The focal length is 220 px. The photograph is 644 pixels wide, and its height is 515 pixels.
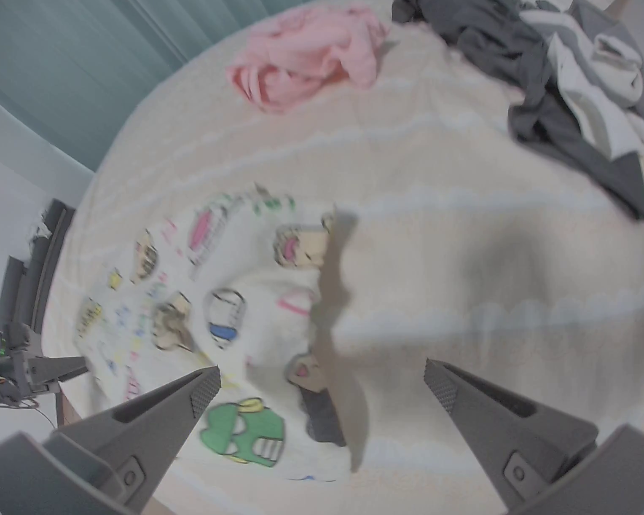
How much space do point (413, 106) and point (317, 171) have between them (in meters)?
0.11

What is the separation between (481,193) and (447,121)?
77 millimetres

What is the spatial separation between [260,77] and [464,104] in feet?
0.70

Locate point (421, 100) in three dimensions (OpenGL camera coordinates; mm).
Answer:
(94, 147, -169)

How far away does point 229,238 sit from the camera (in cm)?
12.4

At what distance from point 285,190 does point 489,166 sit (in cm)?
16.3

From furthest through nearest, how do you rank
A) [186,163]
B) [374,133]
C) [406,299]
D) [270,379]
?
[186,163]
[374,133]
[406,299]
[270,379]

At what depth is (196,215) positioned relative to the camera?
14.1 centimetres

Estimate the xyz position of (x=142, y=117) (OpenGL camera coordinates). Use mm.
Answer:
(-716, 567, -622)

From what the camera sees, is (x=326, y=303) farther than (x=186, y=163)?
No

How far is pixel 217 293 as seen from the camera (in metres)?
0.12

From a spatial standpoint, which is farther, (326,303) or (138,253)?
(138,253)

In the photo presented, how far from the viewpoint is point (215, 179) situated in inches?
8.99

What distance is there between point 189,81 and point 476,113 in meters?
0.81

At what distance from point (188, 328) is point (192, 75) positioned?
0.87 m

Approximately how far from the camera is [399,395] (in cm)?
10.7

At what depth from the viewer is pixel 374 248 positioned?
0.460 ft

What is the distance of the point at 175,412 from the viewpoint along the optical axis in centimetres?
5.2

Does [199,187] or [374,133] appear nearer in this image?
[374,133]

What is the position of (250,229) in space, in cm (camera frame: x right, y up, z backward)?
(-4.1, 1.6, -12.2)

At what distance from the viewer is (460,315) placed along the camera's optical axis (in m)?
0.11

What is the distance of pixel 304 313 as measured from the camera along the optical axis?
0.11 m

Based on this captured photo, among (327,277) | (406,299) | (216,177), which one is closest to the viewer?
(406,299)
